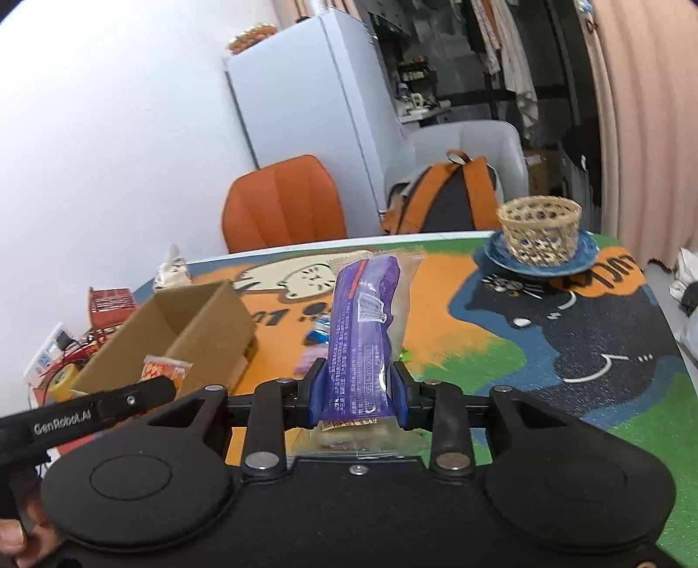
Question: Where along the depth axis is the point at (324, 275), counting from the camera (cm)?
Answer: 55.2 cm

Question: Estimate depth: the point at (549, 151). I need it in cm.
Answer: 238.5 cm

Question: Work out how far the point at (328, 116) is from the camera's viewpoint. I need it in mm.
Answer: 1104 mm

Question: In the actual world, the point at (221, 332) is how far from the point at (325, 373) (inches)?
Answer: 9.9 in

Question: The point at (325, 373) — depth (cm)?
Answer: 12.7 cm

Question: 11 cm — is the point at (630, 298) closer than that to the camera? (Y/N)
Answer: N

